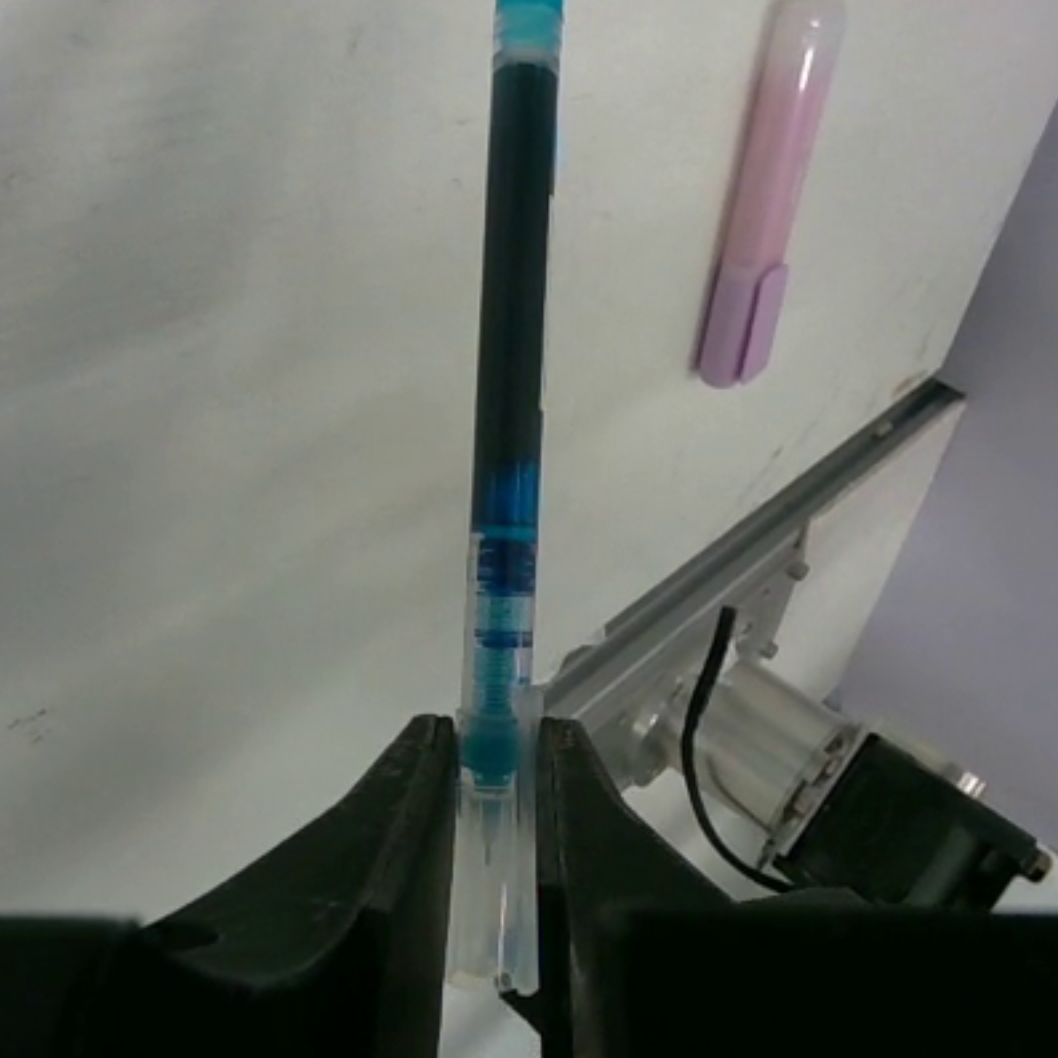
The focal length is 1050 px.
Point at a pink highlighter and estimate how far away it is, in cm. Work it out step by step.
Pixel: (768, 193)
Endpoints: (731, 182), (798, 197)
Apparent size = √((798 − 731)² + (197 − 182)²) = 69 px
True size ≈ 2.0 cm
Distance from the camera = focal length × true size / apparent size = 1050 × 2.0 / 69 = 30.4 cm
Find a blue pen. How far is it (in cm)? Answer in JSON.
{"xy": [513, 366], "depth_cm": 14.2}
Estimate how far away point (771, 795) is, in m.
0.455
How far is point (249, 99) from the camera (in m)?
0.168
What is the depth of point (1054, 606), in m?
0.678
